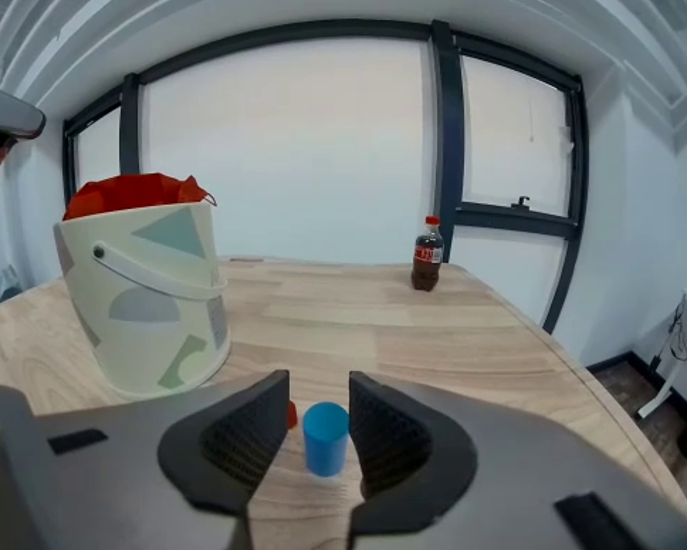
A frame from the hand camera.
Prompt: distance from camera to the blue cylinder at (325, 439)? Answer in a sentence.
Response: The blue cylinder at (325, 439) is at a depth of 10.8 centimeters.

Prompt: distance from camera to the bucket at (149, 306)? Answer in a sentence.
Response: The bucket at (149, 306) is at a depth of 14.0 centimeters.

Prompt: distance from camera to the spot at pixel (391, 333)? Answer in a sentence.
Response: The spot at pixel (391, 333) is at a depth of 32.4 centimeters.

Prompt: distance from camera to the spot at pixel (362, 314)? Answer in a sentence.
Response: The spot at pixel (362, 314) is at a depth of 37.3 centimeters.

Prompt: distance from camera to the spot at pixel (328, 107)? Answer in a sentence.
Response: The spot at pixel (328, 107) is at a depth of 80.8 centimeters.

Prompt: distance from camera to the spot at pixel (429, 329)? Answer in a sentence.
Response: The spot at pixel (429, 329) is at a depth of 33.5 centimeters.

